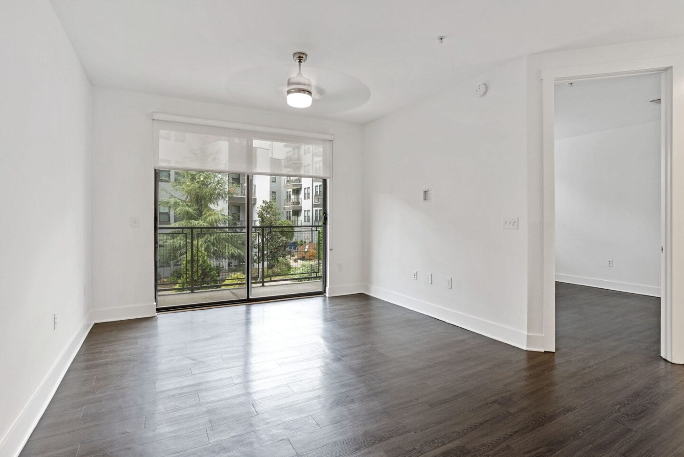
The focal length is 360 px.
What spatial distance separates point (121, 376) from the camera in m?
2.56

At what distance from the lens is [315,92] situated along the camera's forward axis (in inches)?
162

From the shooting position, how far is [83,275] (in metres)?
3.46

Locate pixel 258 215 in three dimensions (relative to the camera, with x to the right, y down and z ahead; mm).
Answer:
(-1175, -183, 5008)

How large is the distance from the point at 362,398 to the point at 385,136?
368 centimetres

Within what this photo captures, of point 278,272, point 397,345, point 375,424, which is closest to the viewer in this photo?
point 375,424

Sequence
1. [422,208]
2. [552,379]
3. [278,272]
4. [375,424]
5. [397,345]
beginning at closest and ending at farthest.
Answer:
[375,424], [552,379], [397,345], [422,208], [278,272]

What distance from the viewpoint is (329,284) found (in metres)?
5.26

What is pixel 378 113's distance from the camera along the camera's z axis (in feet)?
16.1

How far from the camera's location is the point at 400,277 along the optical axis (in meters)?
4.76

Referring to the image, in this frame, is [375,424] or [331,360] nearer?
[375,424]

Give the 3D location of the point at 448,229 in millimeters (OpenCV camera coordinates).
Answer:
(1190, 13, 4004)

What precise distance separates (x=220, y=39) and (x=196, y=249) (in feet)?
8.98

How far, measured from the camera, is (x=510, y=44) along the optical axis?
297 cm

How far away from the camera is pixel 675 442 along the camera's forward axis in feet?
5.96

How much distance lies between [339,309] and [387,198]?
5.43ft

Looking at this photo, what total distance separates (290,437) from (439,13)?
287 centimetres

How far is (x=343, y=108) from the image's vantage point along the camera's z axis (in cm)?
467

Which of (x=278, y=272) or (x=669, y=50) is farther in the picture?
(x=278, y=272)

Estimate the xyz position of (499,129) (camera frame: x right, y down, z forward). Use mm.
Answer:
(1499, -935, 3391)

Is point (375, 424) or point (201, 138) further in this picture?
point (201, 138)

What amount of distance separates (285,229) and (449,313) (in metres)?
2.58

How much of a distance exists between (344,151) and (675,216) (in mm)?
3787
